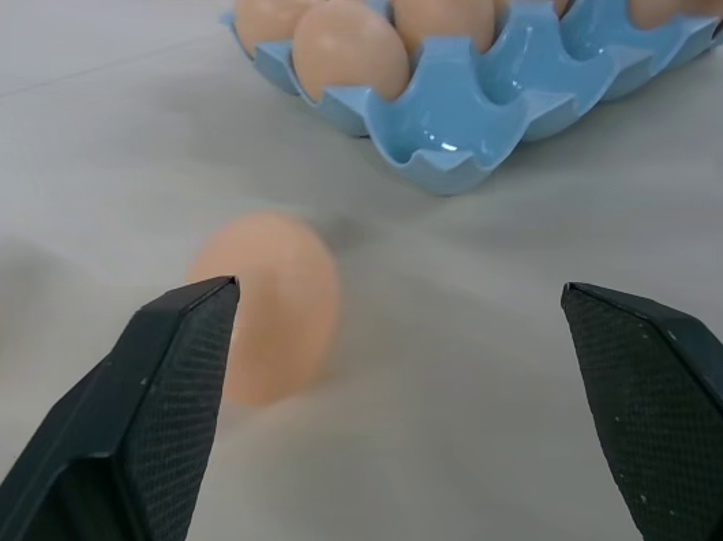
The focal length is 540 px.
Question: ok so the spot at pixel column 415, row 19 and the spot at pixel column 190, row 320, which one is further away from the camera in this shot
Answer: the spot at pixel column 415, row 19

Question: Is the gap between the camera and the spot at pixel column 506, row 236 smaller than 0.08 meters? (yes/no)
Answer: no

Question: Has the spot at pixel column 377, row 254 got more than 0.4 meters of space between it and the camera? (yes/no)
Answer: no

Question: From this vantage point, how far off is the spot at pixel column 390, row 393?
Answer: about 0.127 meters

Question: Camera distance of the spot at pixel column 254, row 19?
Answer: about 0.215 meters

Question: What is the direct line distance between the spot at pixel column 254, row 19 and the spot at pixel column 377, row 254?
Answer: about 0.120 meters

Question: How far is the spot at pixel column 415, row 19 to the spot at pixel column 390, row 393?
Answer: about 0.154 meters

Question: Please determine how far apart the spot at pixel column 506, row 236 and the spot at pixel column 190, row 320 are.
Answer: about 0.114 meters

